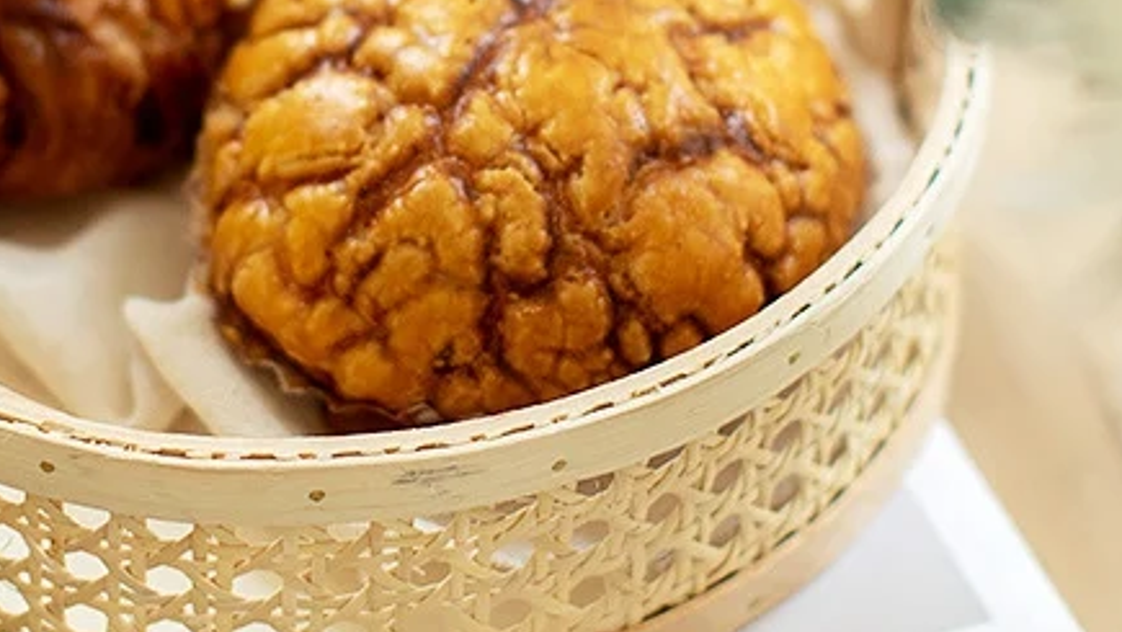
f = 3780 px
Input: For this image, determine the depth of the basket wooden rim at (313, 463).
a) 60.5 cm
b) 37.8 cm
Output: a
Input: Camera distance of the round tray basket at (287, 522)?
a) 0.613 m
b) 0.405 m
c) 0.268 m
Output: a
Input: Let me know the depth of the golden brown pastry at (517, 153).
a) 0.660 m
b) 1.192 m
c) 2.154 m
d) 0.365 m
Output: a
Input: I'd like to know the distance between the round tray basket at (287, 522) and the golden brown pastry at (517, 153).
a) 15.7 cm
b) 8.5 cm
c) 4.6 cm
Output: b
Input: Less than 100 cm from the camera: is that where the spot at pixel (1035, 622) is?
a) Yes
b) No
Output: a
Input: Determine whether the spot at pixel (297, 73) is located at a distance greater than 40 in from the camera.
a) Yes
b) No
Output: b
